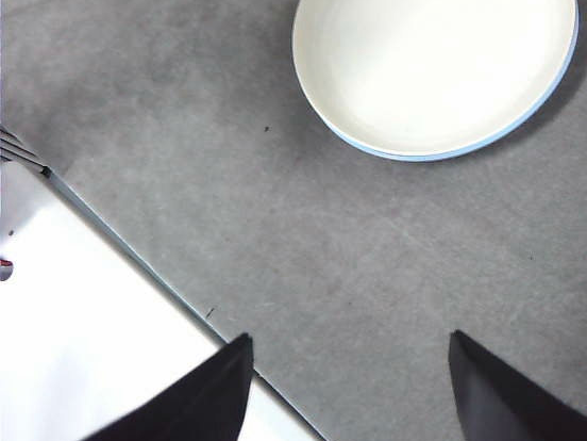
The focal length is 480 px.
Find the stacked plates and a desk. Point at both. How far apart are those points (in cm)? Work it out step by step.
Stacked plates: pixel (437, 59), depth ≈ 36.6 cm
Desk: pixel (160, 139), depth ≈ 43.8 cm
Gap across the image ≈ 24.4 cm
Depth gap = 43.8 - 36.6 = 7.2 cm
Straight-line distance = √(gap across the image² + depth gap²) = √(24.4² + 7.2²) = 25.4 cm
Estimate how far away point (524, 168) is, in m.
0.329
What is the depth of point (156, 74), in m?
0.460
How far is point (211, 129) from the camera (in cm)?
42.3
